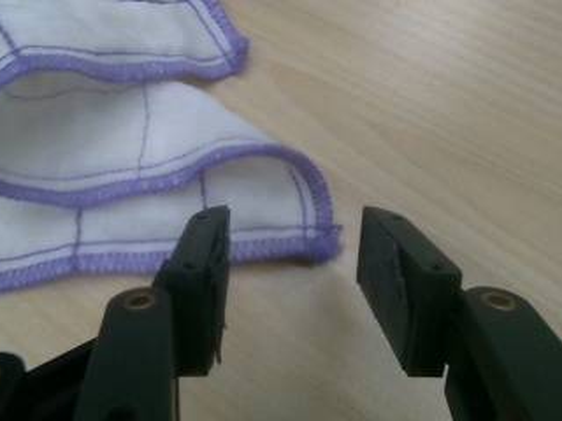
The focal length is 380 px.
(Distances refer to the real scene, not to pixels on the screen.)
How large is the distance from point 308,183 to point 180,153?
4.7 cm

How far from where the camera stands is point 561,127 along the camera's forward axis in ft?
0.52

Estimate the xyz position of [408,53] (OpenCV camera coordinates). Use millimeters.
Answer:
(56, -69, 171)

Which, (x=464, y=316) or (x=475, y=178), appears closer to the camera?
(x=464, y=316)

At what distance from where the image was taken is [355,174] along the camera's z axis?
14.5cm

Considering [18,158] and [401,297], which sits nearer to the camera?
[401,297]

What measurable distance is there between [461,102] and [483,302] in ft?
0.39

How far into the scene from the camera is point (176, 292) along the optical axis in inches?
2.69

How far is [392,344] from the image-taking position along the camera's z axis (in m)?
0.08

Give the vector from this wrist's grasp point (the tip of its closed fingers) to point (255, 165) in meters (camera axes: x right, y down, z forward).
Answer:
(-0.011, -0.022, 0.018)

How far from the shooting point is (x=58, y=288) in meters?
0.12

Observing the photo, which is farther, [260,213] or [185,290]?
[260,213]

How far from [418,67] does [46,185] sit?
157 millimetres

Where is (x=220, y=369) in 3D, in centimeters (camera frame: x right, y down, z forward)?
(-1.9, 4.9, 11.7)

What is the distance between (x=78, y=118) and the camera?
0.14 m

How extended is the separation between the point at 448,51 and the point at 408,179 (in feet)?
0.23

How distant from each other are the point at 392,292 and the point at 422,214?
0.07 meters

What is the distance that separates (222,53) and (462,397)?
0.15m

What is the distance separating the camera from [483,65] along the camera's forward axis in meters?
0.17

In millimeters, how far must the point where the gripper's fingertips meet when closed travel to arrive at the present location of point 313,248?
22

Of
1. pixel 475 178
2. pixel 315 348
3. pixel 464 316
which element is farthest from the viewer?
pixel 475 178

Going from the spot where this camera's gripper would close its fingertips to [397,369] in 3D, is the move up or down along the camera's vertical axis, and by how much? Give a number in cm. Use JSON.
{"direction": "down", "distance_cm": 4.3}

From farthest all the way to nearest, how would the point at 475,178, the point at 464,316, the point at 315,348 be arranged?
1. the point at 475,178
2. the point at 315,348
3. the point at 464,316

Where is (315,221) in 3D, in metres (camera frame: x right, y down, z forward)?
(0.012, 0.004, 0.135)

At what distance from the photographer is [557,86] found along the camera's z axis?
0.17 metres

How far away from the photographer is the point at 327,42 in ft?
0.56

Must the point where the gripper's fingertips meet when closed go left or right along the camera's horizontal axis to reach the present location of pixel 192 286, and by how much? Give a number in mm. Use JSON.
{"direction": "left", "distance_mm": 18}
